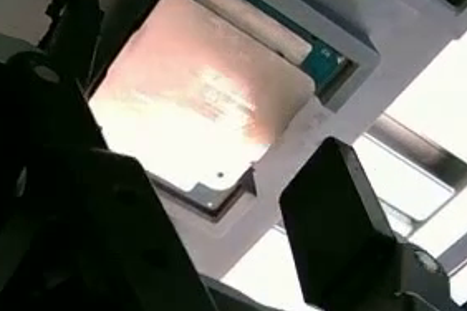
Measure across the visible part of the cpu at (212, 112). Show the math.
Real size: about 4.2 cm
Opposite edges: (121, 52), (267, 149)
Size in the image = sqrt((267 - 121)^2 + (149 - 52)^2) = 175 px
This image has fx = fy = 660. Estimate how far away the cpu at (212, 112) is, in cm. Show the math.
Distance from the camera = focal length * real size / size in the image = 660 * 4.2 / 175 = 15.8 cm
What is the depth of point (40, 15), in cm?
15.8
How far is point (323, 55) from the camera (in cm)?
15.0
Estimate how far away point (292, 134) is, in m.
0.174
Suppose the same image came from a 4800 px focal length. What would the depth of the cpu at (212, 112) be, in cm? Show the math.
Distance from the camera = focal length * real size / size in the image = 4800 * 4.2 / 175 = 115.2 cm
